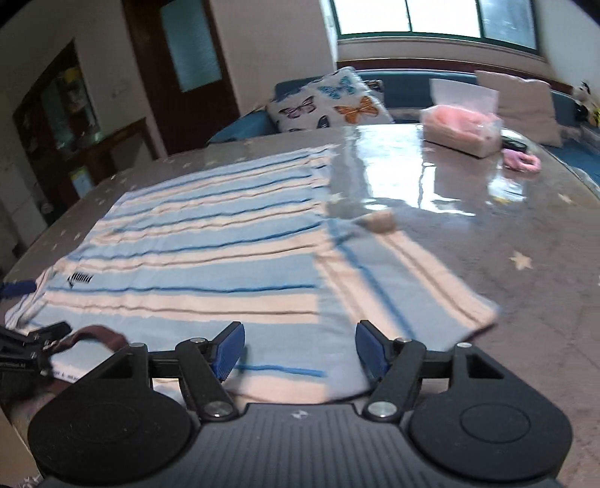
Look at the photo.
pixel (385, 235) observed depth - 223 mm
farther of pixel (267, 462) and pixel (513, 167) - pixel (513, 167)
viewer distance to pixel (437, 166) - 332 mm
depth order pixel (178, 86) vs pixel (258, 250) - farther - pixel (178, 86)
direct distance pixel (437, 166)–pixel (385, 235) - 193 mm
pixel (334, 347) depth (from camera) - 159 mm
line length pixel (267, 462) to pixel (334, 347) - 125 mm
